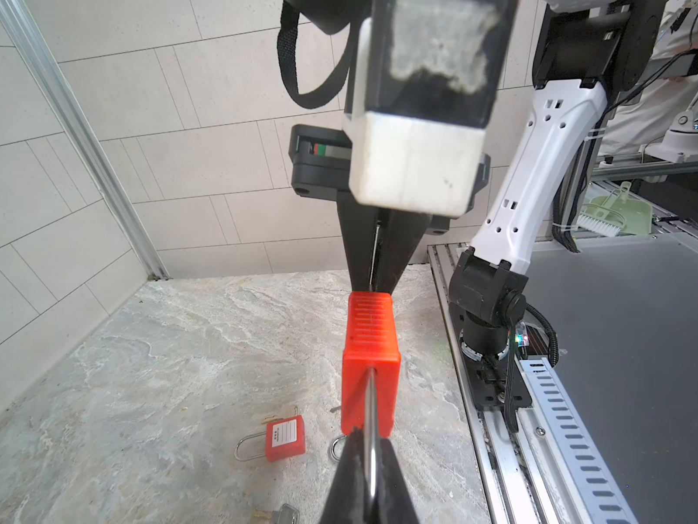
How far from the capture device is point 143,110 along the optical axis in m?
0.64

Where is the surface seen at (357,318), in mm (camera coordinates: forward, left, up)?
(121, -4, -22)

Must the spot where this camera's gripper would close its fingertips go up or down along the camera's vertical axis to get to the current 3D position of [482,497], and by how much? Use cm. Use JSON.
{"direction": "down", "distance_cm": 17.7}

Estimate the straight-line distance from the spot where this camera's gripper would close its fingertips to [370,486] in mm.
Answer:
26

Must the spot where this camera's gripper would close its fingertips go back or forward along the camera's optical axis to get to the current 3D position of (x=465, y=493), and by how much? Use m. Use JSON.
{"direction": "forward", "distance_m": 0.206}

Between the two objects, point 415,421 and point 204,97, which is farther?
point 204,97

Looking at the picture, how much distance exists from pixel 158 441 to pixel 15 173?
53.4 cm

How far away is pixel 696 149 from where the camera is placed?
2.806ft

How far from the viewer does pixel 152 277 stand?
32.25 inches

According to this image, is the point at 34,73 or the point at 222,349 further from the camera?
the point at 34,73

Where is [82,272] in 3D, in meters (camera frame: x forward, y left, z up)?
(0.656, 0.571, -0.022)

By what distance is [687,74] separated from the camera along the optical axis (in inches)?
19.21

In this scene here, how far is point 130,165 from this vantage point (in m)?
0.70

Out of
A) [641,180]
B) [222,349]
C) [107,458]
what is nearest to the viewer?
[107,458]

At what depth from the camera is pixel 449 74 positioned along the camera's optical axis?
67 millimetres

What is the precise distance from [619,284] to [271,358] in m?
0.64

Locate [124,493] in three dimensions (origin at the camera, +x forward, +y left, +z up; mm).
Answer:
(352, 271, -262)

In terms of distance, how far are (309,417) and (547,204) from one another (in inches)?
15.52

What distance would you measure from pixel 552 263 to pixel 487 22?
0.66m

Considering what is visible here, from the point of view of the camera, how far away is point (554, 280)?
547 millimetres

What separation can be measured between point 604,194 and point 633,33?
650mm

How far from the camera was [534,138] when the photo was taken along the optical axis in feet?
1.09

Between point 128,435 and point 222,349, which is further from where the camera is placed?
point 222,349

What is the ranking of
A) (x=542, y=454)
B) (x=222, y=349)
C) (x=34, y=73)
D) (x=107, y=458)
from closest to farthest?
1. (x=542, y=454)
2. (x=107, y=458)
3. (x=222, y=349)
4. (x=34, y=73)

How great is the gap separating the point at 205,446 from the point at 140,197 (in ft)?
1.98

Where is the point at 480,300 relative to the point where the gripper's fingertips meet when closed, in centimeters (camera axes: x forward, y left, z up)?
(26.7, -16.2, 1.0)

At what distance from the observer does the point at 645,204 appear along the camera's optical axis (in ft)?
2.24
